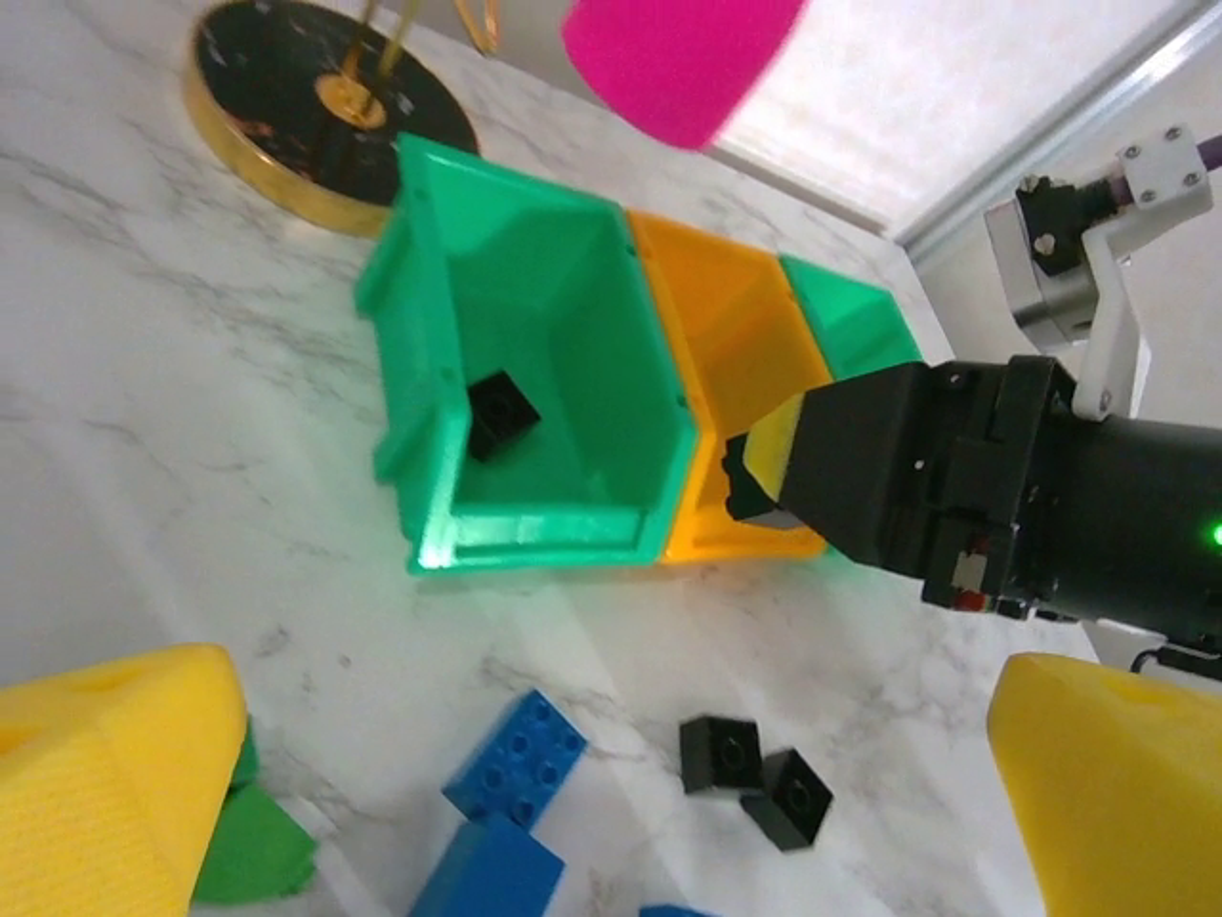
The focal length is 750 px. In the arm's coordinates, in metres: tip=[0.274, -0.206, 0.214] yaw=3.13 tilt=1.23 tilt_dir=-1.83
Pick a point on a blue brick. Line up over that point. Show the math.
Blue brick: at (510, 778)
Going straight down, the gripper lands at: (275, 851)
Offset right in the image ~ 0.077 m
Offset up in the image ~ 0.033 m
Image right, in the arm's axes = (cos(yaw), sin(yaw)) = (cos(3.13), sin(3.13)) = (-1.000, 0.012)
Image up, in the arm's axes = (-sin(yaw), cos(yaw)) = (-0.012, -1.000)
Move = offset right * image right + offset up * image up = 0.077 * (-1.000, 0.012) + 0.033 * (-0.012, -1.000) = (-0.077, -0.032) m
New position = tip + move = (0.274, -0.206) + (-0.077, -0.032) = (0.197, -0.238) m
Length of the move = sqrt((-0.077)**2 + (-0.032)**2) = 0.083 m
Lined up already (within 0.02 m)? 0.083 >= 0.02, so no
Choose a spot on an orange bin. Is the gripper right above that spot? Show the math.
Orange bin: at (736, 325)
Going straight down, the gripper lands at: (275, 851)
Offset right in the image ~ 0.194 m
Offset up in the image ~ 0.313 m
Image right, in the arm's axes = (cos(yaw), sin(yaw)) = (cos(3.13), sin(3.13)) = (-1.000, 0.012)
Image up, in the arm's axes = (-sin(yaw), cos(yaw)) = (-0.012, -1.000)
Move = offset right * image right + offset up * image up = 0.194 * (-1.000, 0.012) + 0.313 * (-0.012, -1.000) = (-0.198, -0.311) m
New position = tip + move = (0.274, -0.206) + (-0.198, -0.311) = (0.076, -0.517) m
Length of the move = sqrt((-0.198)**2 + (-0.311)**2) = 0.369 m
Lined up (within 0.02 m)? 0.369 >= 0.02, so no
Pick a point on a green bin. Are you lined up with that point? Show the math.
Green bin: at (503, 268)
Going straight down, the gripper lands at: (275, 851)
Offset right in the image ~ 0.042 m
Offset up in the image ~ 0.281 m
Image right, in the arm's axes = (cos(yaw), sin(yaw)) = (cos(3.13), sin(3.13)) = (-1.000, 0.012)
Image up, in the arm's axes = (-sin(yaw), cos(yaw)) = (-0.012, -1.000)
Move = offset right * image right + offset up * image up = 0.042 * (-1.000, 0.012) + 0.281 * (-0.012, -1.000) = (-0.045, -0.280) m
New position = tip + move = (0.274, -0.206) + (-0.045, -0.280) = (0.229, -0.486) m
Length of the move = sqrt((-0.045)**2 + (-0.280)**2) = 0.284 m
Lined up (within 0.02 m)? 0.284 >= 0.02, so no
